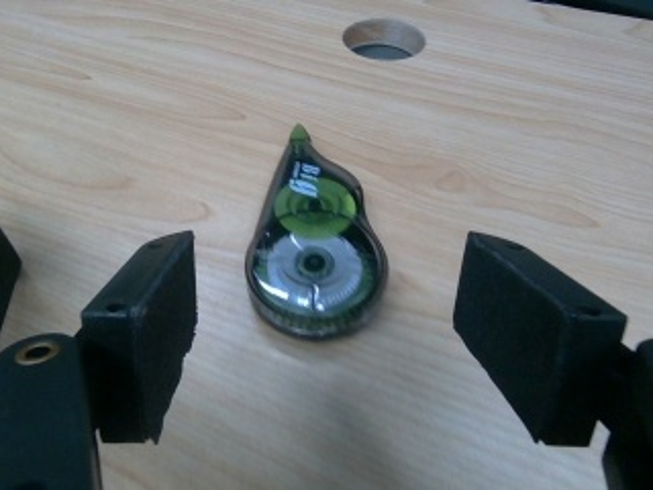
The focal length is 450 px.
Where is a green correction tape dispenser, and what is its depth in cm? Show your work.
Location: (315, 260)
Edges: (259, 217), (387, 261)
Size in the image = √((387 - 259)² + (261 - 217)²) = 135 px
Physical size ≈ 5.0 cm
Distance from the camera = focal length · physical size / size in the image = 450 · 5.0 / 135 = 16.7 cm
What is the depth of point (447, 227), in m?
0.179
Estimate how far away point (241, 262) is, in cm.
17.1
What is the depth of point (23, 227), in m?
0.184
